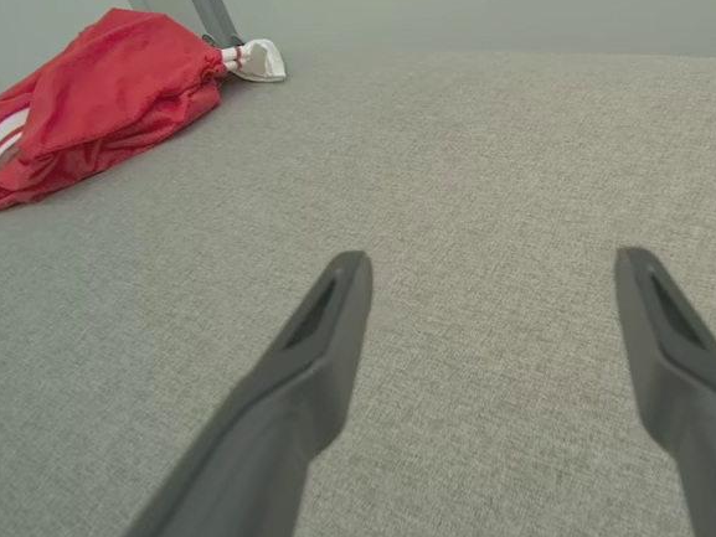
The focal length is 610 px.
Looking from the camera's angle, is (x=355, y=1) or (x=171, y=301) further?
(x=355, y=1)

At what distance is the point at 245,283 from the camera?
1.034ft

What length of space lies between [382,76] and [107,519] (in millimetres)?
337

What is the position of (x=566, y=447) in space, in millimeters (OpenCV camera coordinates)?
(67, 58, 194)

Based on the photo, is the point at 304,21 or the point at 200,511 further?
the point at 304,21

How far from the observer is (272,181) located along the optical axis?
1.243ft

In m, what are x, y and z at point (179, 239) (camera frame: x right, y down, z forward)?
(-0.098, -0.017, 0.366)

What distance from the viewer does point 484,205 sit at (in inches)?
11.59

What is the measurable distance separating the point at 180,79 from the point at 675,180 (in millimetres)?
364

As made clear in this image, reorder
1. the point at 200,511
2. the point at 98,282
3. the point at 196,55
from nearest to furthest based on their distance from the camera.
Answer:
the point at 200,511
the point at 98,282
the point at 196,55

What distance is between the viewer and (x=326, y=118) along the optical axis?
424mm

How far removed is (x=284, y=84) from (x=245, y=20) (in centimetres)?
62.6

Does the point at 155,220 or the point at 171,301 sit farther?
the point at 155,220

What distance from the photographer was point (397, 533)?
0.199 m

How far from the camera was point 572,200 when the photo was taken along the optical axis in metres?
0.275

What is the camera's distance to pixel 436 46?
2.780 ft

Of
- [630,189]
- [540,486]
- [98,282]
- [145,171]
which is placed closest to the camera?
[540,486]

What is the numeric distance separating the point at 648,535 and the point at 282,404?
13.8 cm

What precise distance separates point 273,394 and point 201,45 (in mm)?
495

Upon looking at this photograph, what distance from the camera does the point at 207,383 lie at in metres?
0.276

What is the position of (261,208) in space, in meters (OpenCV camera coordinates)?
(-0.053, -0.034, 0.358)

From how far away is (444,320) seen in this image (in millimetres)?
250

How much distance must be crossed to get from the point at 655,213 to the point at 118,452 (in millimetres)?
245
